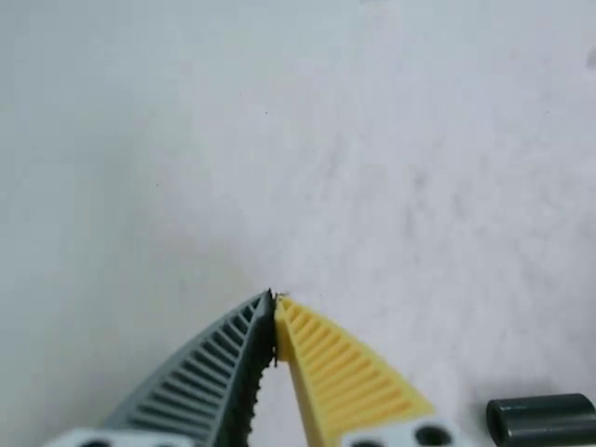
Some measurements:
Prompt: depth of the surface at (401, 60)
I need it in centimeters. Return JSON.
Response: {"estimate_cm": 23.2}

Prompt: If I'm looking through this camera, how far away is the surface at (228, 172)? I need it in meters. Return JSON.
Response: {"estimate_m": 0.210}

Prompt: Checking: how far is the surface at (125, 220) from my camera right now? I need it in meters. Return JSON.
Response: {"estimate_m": 0.204}

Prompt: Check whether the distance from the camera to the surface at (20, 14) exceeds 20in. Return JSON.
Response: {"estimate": false}

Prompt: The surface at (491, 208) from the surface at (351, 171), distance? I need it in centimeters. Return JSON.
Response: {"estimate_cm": 6.8}

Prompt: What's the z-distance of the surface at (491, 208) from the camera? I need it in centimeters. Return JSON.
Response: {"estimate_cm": 19.8}

